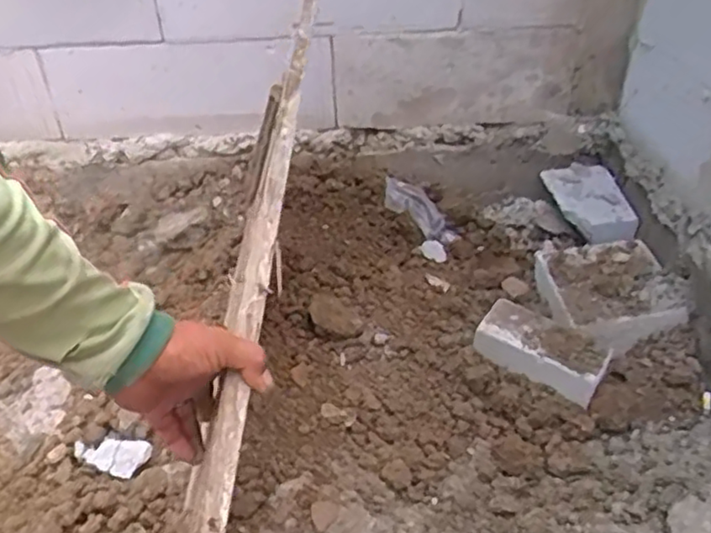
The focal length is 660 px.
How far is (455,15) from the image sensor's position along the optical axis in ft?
4.81

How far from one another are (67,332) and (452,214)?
43.11 inches

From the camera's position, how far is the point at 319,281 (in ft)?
3.75

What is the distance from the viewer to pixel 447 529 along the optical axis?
2.685 feet

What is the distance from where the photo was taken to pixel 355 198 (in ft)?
4.40

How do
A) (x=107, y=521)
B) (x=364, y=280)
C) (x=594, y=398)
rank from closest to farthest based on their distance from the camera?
(x=107, y=521) → (x=594, y=398) → (x=364, y=280)

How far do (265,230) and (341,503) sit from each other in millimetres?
363

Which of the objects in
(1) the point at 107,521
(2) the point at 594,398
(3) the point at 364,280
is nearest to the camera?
(1) the point at 107,521

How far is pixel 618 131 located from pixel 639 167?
132 millimetres

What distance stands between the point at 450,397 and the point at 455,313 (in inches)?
6.85

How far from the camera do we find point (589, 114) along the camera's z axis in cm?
138.5

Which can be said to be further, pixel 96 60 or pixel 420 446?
pixel 96 60

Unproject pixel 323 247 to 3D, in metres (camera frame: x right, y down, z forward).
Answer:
(-0.062, -0.036, 1.274)

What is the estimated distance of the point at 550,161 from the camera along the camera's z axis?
143.4cm

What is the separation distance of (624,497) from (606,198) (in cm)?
66.8

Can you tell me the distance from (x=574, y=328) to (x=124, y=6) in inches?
40.55

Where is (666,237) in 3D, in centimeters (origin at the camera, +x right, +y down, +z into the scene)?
(54.8, -5.1, 117.1)

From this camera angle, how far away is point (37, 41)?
1.30 metres

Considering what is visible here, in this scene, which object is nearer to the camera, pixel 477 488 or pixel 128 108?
pixel 477 488

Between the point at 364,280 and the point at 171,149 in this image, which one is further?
the point at 171,149

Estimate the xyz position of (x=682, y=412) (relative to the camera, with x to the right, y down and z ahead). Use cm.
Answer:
(50.6, 22.5, 102.5)

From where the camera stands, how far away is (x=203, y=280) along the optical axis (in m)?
1.12

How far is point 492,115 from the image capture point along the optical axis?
1399mm
